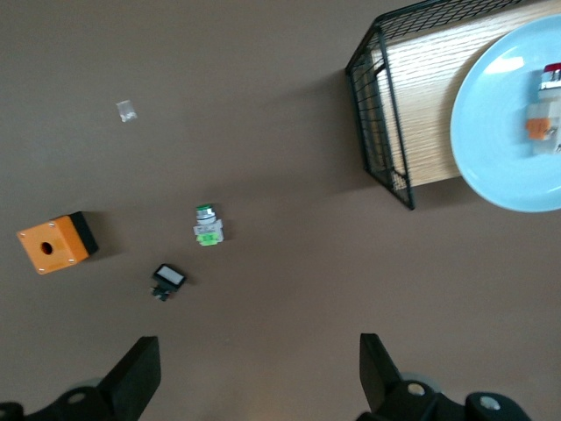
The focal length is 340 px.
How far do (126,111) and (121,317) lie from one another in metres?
0.378

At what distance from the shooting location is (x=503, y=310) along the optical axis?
1.884ft

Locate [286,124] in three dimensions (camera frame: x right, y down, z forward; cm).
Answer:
(0.4, -13.7, 52.1)

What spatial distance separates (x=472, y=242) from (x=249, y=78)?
436 millimetres

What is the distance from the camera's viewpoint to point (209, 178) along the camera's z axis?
1.811 feet

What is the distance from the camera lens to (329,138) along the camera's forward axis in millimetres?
522

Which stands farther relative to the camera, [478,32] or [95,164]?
[95,164]

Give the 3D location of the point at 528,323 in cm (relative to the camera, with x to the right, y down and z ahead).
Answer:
(42.0, 18.7, 57.7)

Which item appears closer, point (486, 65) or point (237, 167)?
point (486, 65)

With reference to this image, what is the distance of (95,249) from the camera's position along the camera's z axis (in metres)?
0.595

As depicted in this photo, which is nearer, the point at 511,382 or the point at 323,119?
the point at 323,119

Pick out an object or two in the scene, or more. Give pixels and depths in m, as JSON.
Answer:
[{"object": "plate", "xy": [491, 149], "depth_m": 0.355}, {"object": "green-tipped switch", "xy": [208, 224], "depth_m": 0.548}, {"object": "basket", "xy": [386, 149], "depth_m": 0.361}, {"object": "red button", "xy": [543, 100], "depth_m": 0.327}, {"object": "orange box", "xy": [55, 245], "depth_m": 0.536}]

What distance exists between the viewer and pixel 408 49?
33.9 cm

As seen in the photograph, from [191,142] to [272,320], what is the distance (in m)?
0.340

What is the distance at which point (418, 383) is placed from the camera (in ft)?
0.347

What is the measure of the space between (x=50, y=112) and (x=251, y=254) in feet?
1.305

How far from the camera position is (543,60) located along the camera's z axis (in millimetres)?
329

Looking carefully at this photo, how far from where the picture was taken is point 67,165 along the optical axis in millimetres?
564
